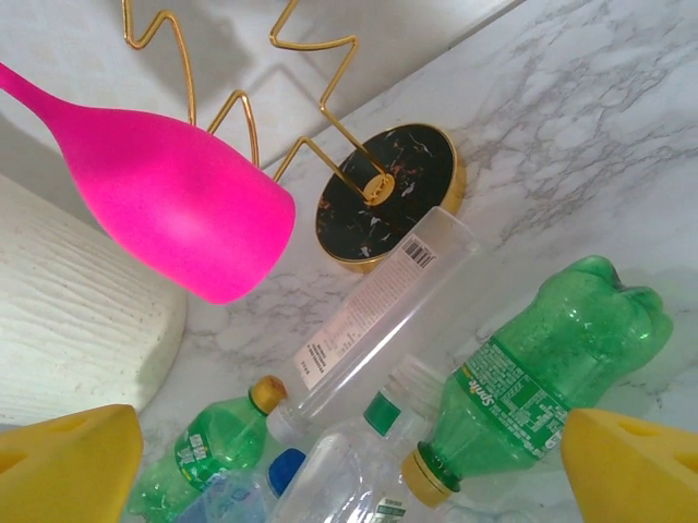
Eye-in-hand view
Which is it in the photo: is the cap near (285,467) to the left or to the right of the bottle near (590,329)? left
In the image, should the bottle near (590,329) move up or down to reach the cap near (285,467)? down
